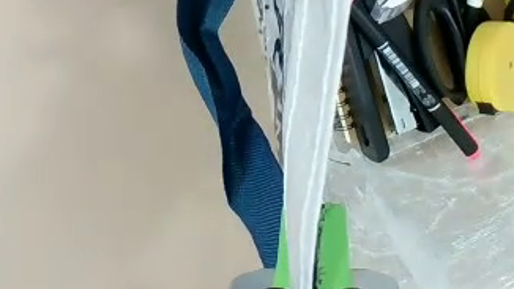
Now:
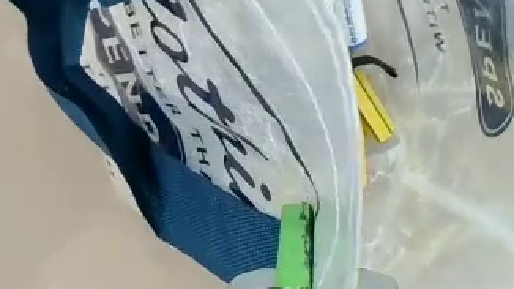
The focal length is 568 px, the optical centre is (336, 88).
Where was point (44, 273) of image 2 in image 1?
[195, 177]
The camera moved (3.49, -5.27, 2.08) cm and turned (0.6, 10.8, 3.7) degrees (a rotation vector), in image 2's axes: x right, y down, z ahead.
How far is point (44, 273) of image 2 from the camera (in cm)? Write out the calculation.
Match in image 1: (195, 177)
Lens distortion: too large to triangulate
Depth ≈ 34.8 cm
